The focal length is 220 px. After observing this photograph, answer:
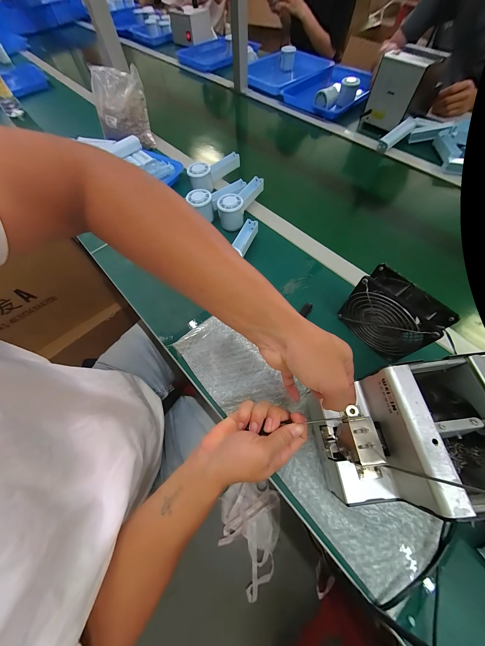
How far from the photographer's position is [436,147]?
2.077 ft

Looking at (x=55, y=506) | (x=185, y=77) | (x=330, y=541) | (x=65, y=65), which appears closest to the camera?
(x=55, y=506)

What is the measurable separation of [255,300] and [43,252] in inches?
25.33

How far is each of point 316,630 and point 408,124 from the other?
153.2cm

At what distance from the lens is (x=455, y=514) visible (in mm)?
174

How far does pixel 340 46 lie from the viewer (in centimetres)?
122.5

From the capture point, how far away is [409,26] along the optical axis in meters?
0.856

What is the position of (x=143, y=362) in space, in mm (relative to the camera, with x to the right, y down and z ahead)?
(-234, 92, 530)

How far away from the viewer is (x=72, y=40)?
155.5cm

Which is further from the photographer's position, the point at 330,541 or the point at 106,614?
the point at 330,541

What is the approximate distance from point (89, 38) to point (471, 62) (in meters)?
2.200

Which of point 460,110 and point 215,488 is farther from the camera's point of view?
point 460,110

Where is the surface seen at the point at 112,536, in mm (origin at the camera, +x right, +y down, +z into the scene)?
(-135, 222, 234)

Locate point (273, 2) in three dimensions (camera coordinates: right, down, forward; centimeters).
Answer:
(14.0, -146.3, 102.7)

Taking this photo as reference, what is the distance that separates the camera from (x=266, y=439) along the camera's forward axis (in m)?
0.249

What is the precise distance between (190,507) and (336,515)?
7.22 inches

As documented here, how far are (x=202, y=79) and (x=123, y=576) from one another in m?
1.525

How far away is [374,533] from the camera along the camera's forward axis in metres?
0.275

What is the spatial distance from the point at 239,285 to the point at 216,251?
36 mm

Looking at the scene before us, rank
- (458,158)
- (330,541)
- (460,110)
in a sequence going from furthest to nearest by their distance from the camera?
(460,110) → (458,158) → (330,541)

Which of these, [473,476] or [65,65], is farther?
[65,65]

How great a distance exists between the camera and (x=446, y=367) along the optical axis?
24.4 centimetres

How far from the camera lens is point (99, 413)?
0.935 feet
